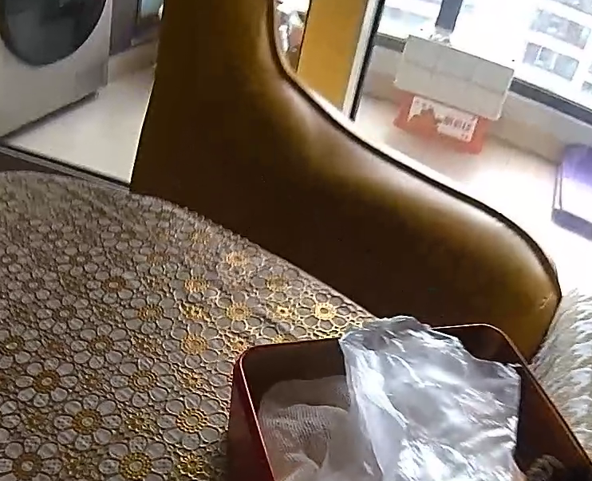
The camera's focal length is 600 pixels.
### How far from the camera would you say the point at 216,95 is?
about 759 millimeters

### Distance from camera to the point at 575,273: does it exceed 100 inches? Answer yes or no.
no

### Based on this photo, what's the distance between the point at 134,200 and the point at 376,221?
about 296 millimeters

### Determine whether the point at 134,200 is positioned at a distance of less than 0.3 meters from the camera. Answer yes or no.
no

